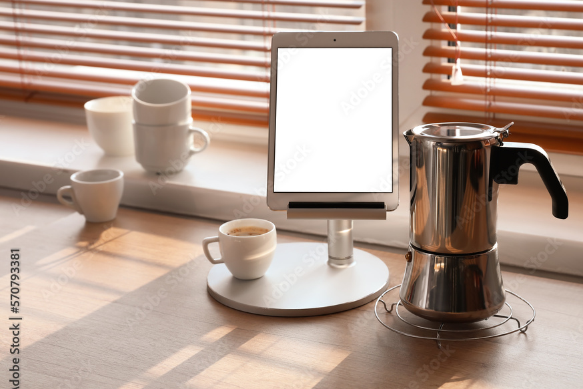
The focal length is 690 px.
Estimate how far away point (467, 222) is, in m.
0.91
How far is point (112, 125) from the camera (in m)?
1.57
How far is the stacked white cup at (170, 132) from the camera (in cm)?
144.1
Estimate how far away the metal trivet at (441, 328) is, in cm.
95.0
